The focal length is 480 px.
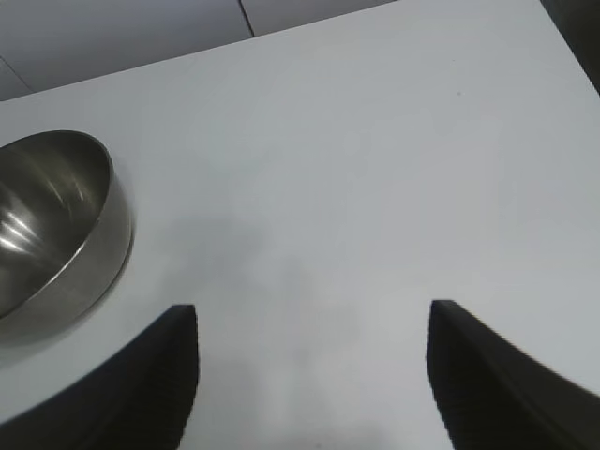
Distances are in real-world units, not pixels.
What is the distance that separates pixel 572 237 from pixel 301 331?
0.667 feet

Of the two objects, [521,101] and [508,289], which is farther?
[521,101]

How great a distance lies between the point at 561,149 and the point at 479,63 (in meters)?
0.142

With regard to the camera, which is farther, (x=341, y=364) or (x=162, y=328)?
(x=341, y=364)

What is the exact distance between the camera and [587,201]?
14.13 inches

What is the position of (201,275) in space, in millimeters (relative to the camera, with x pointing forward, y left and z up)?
(405, 86, -51)

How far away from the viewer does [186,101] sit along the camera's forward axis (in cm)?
58.2

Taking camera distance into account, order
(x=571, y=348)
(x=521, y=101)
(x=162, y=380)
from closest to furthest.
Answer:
(x=162, y=380) → (x=571, y=348) → (x=521, y=101)

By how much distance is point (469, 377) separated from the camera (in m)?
0.096

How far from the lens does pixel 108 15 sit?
681mm

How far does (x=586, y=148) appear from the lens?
389 millimetres

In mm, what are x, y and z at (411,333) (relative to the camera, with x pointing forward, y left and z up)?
(328, -73, -81)

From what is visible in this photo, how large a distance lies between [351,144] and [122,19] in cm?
43.0

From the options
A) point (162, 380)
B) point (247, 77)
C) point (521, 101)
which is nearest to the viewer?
point (162, 380)

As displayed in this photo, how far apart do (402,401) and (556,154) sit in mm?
237

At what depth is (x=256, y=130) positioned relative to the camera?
511mm

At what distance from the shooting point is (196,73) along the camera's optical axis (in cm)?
61.9

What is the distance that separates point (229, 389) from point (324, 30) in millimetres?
454

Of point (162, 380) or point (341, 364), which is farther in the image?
point (341, 364)

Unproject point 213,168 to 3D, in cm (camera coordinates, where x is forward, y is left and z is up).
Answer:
(48.9, 9.1, 4.7)

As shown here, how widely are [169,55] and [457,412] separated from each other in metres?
0.725

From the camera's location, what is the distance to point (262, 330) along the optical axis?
358mm

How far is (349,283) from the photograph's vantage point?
0.364m
